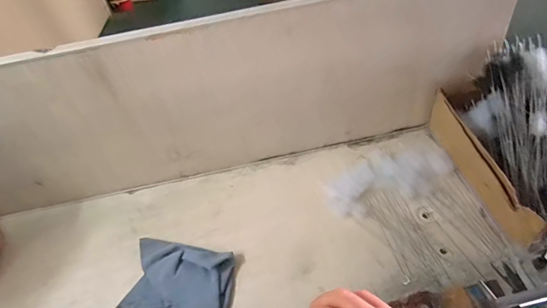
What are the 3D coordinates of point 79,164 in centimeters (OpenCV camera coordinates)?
(-31.3, 1.8, 63.1)

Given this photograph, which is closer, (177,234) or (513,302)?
(513,302)

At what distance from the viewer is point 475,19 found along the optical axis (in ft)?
1.776

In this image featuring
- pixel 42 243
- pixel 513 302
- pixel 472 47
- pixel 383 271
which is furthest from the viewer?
pixel 42 243

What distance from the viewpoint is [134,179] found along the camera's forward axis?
669 millimetres

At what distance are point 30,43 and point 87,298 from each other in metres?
1.776

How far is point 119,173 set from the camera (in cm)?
65.8

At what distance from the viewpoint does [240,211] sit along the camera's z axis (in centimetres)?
60.8

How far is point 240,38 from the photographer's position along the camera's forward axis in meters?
0.492

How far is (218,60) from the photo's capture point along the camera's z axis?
1.696 feet

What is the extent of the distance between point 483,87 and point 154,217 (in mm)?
582

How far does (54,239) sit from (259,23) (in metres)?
0.476

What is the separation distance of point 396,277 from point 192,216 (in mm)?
335

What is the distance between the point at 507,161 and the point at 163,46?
20.40 inches

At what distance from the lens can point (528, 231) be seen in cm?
45.0

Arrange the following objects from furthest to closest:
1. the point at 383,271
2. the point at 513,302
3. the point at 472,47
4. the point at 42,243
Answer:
the point at 42,243 → the point at 472,47 → the point at 383,271 → the point at 513,302

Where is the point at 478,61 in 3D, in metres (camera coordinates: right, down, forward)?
(0.338, -0.153, 0.587)

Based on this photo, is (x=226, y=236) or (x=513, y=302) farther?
(x=226, y=236)

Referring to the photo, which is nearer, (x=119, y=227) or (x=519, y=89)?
(x=519, y=89)

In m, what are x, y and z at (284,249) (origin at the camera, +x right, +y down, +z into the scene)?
(0.017, 0.142, 0.551)

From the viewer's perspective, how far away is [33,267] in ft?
1.968

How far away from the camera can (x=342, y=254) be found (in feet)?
1.753

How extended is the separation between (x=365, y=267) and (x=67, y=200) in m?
0.519
